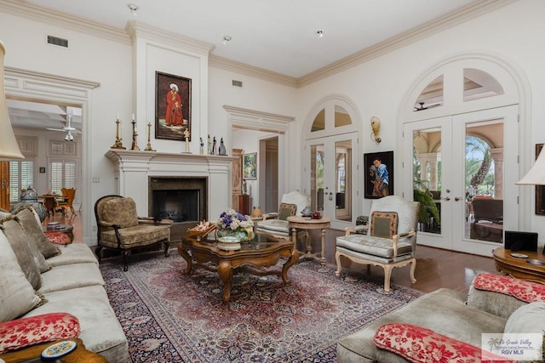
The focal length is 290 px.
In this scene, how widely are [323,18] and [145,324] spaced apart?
17.1 ft

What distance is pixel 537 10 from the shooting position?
4094mm

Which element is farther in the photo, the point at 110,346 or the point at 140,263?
the point at 140,263

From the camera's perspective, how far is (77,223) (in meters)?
8.40

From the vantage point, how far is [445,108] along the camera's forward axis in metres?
5.07

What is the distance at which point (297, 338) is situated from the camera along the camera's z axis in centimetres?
219

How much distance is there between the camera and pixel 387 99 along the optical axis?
5953mm

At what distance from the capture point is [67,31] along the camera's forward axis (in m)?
4.96

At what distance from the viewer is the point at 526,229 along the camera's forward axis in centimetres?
419

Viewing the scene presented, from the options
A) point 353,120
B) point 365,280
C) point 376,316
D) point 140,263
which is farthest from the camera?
point 353,120

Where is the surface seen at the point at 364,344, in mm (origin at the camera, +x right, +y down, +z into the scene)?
(431, 762, 1339)

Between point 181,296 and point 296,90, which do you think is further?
point 296,90

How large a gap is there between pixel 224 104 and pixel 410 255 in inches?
200

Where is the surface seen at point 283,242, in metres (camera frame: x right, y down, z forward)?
(0.13, 0.71, 3.33)

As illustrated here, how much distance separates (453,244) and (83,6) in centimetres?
738

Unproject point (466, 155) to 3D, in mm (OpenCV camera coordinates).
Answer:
(3279, -447, 4863)

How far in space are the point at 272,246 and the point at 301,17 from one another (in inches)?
160

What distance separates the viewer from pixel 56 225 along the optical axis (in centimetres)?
374

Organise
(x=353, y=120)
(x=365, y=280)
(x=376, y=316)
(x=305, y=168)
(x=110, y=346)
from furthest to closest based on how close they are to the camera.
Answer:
1. (x=305, y=168)
2. (x=353, y=120)
3. (x=365, y=280)
4. (x=376, y=316)
5. (x=110, y=346)

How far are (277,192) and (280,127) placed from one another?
3.16 m

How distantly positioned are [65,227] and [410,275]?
14.8 feet

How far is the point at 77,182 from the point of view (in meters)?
11.9

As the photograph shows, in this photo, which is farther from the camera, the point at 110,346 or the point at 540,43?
the point at 540,43
